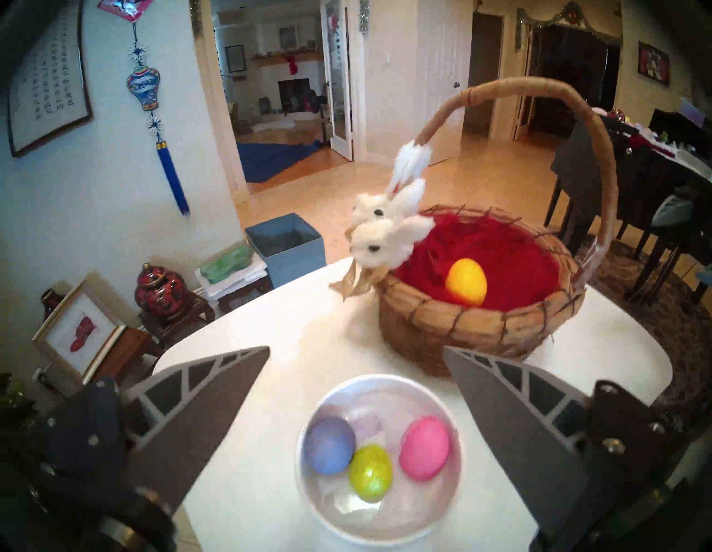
If the purple egg at (329, 441) got shoved away from the smooth yellow plastic easter egg at (465, 280), would it move to the right from the camera's view?
(a) yes
(b) no

(b) no

Sweeping your eyes across from the right edge, would the smooth yellow plastic easter egg at (465, 280) be seen before or after the midpoint?
(a) before
(b) after

(a) before

